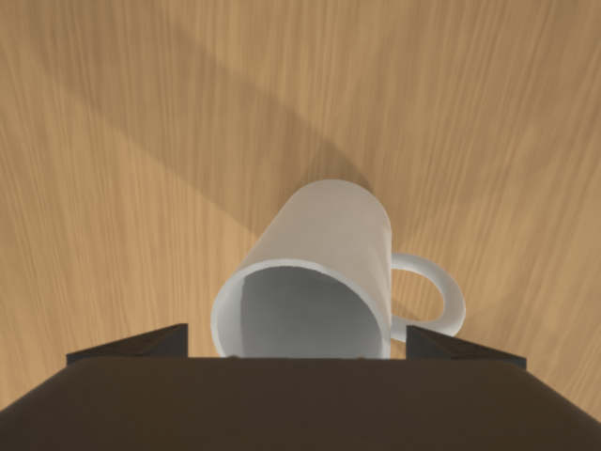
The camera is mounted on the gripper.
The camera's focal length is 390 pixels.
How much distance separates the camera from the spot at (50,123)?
Around 28.3 cm.

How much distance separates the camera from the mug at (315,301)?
Around 25.5 cm.

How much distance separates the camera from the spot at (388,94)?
Around 22.7 cm.

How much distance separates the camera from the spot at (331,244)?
Around 16.6 cm.

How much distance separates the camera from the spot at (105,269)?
Around 32.4 cm.

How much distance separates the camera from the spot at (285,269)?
Around 26.5 cm.

